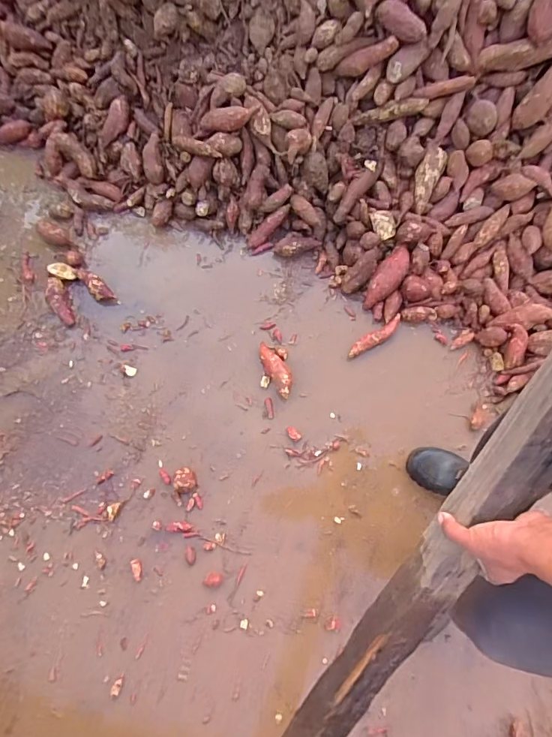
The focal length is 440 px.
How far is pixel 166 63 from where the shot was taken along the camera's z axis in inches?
56.63

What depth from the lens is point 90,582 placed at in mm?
1135

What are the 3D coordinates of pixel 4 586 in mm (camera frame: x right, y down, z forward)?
(-700, 561, 1124)

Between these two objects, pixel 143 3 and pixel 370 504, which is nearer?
pixel 370 504

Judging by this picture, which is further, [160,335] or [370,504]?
[160,335]

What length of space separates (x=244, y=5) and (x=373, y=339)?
109.3 cm

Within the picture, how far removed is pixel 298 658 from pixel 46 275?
1.334 meters

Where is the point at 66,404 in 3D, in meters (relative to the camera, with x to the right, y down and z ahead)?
(-0.617, 0.105, 1.287)

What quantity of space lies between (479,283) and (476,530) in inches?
39.53

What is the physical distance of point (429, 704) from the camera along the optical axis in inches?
42.39

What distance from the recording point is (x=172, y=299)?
1.395 metres

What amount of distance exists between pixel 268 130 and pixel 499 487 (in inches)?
49.93

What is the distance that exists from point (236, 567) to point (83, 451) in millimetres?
534

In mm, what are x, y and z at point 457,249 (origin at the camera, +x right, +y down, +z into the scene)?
(579, -380, 1398)

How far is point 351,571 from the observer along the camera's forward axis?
115.8 centimetres

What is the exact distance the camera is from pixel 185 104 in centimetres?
143.2

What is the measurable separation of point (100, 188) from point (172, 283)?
1.469 ft

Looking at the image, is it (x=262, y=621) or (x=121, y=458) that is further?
(x=121, y=458)

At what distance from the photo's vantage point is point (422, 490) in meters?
1.219

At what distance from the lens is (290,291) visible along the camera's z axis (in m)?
1.423

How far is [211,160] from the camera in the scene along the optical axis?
54.80 inches
